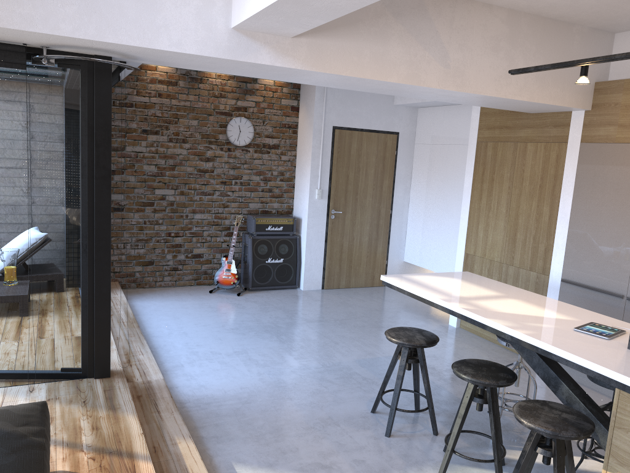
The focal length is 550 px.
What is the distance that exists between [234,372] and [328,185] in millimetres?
3308

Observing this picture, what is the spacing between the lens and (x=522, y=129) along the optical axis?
5.07 m

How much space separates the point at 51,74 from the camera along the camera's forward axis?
129 inches

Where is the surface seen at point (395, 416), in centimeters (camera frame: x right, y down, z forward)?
(56, 119, 379)

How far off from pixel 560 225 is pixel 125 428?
12.4 feet

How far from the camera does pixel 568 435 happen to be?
2369mm

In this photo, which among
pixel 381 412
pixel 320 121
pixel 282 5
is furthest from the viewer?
pixel 320 121

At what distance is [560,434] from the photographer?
2.38 metres

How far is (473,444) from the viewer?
11.4ft

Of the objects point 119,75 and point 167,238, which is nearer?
point 119,75

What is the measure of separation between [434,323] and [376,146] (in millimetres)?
2518

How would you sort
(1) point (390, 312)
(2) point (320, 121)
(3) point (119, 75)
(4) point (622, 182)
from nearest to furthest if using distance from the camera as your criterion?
(3) point (119, 75), (4) point (622, 182), (1) point (390, 312), (2) point (320, 121)

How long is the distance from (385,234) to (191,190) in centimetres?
267

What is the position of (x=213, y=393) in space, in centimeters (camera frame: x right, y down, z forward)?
(-73, 107, 396)

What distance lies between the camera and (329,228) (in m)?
7.12

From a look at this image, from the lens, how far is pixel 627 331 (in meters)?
2.99

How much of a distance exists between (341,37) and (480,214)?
9.36 ft

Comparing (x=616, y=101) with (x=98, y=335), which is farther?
(x=616, y=101)

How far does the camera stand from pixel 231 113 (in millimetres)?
6784

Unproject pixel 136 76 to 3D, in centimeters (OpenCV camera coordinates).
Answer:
(-204, -193, 624)

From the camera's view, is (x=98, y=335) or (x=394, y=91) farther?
(x=394, y=91)

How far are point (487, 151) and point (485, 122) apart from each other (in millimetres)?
298

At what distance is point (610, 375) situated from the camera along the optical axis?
2.38 m
